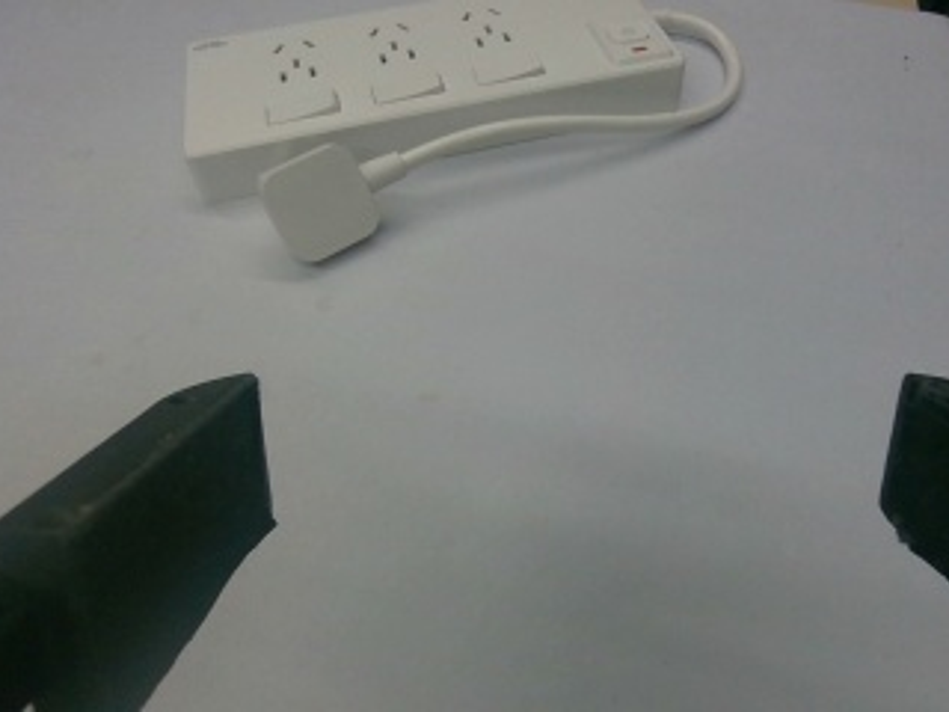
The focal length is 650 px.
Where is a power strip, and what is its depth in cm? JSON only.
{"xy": [372, 81], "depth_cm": 27.4}
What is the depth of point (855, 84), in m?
0.308
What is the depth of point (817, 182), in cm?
26.9
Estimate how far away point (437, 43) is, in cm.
29.0
